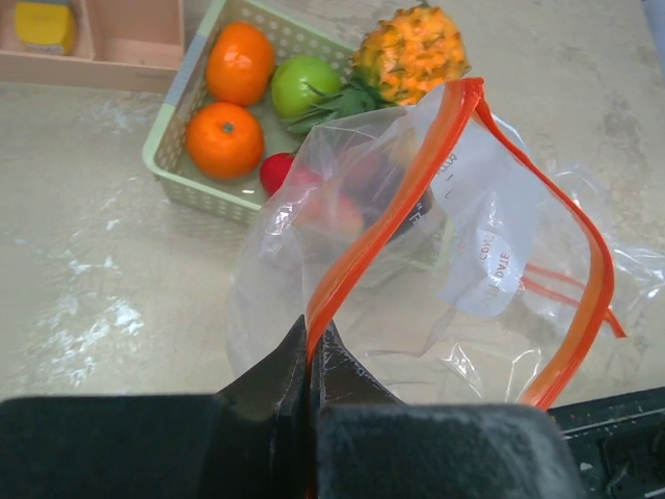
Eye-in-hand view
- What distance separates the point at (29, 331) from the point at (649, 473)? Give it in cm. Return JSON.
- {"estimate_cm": 71.5}
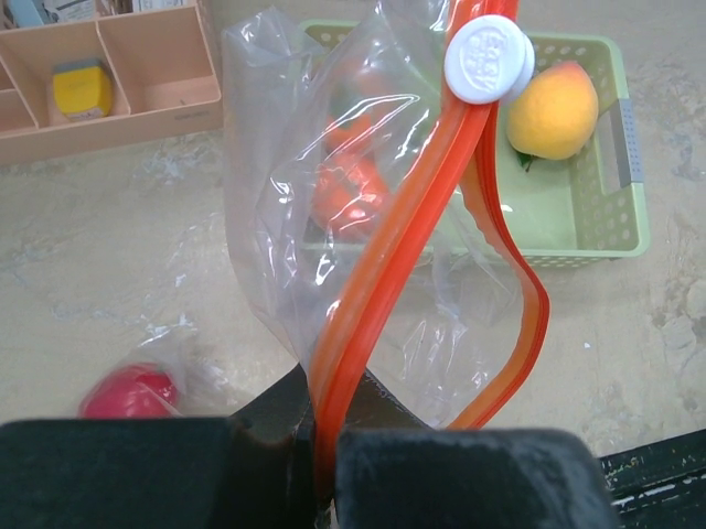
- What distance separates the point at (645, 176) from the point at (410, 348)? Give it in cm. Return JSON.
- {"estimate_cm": 31.3}
